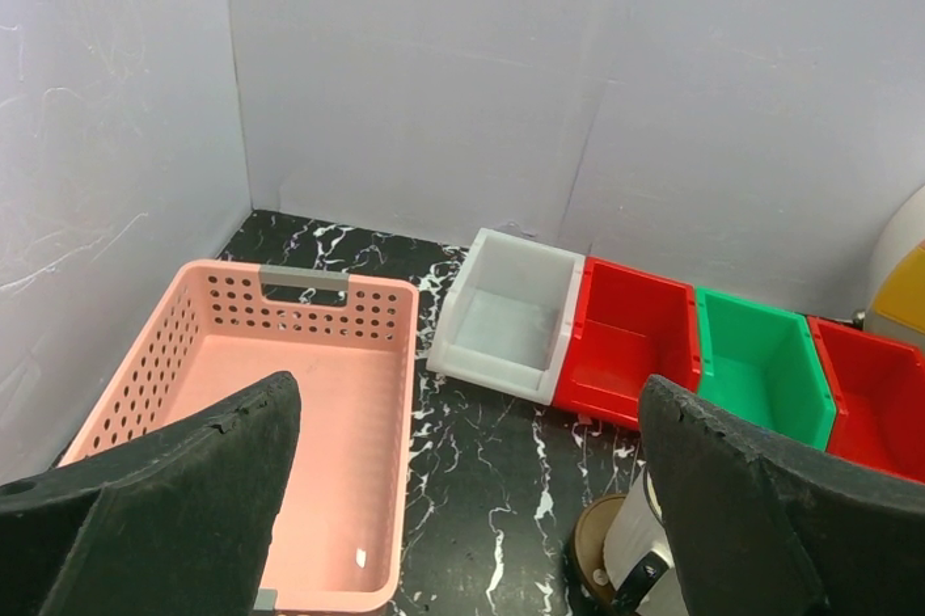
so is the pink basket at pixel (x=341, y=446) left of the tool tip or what yes
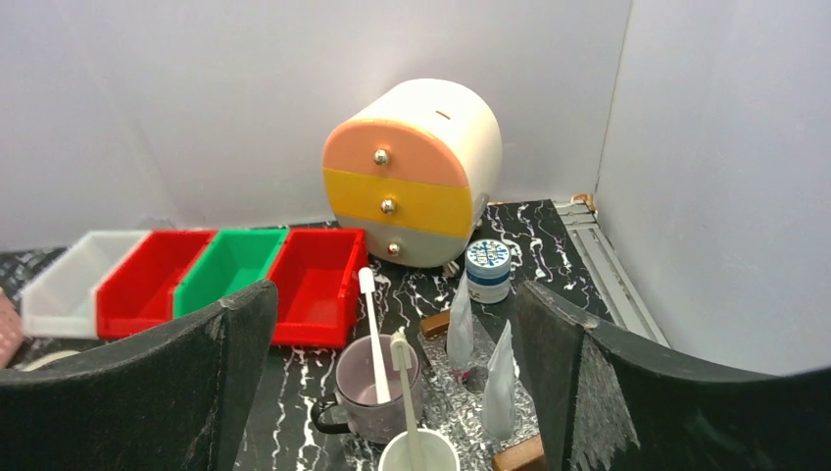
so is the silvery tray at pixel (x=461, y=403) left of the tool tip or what no
